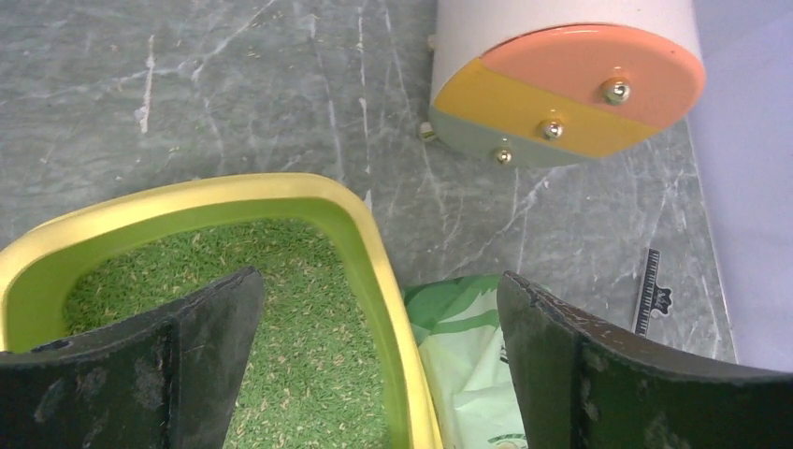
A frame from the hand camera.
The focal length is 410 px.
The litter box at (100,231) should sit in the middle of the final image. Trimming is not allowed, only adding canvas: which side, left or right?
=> left
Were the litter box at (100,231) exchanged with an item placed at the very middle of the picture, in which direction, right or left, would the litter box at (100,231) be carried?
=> right
